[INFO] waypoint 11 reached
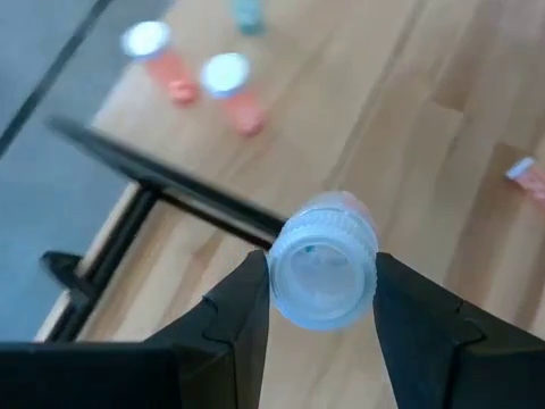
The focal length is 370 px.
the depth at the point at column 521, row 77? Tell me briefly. Approximately 40.2 cm.
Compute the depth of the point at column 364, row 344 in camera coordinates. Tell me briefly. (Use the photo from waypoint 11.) 35.8 cm.
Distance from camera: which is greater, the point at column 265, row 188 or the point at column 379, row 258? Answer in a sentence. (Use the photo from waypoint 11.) The point at column 265, row 188 is deeper.
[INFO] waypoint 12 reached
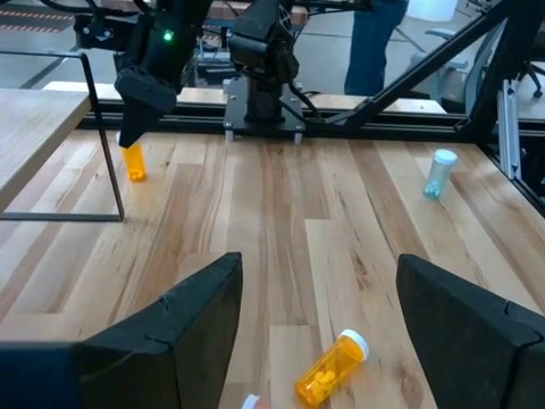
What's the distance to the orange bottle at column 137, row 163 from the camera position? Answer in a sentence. That's 46.7 cm.
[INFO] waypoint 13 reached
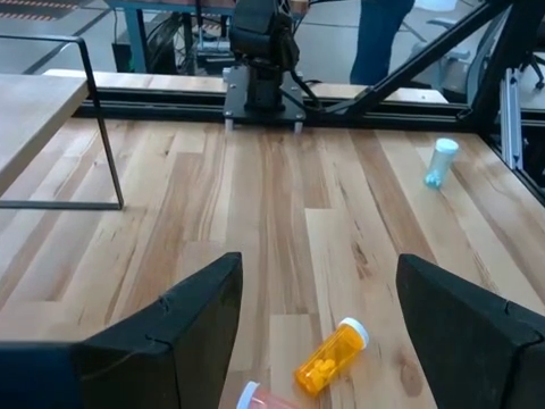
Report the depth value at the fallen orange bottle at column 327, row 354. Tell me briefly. Roughly 28.2 cm from the viewpoint.
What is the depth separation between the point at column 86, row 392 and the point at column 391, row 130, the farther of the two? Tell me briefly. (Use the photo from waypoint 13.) Around 56.6 cm, I think.
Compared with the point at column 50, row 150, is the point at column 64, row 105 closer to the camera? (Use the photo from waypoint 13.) Yes
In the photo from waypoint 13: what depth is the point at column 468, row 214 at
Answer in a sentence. It's roughly 44.1 cm from the lens.
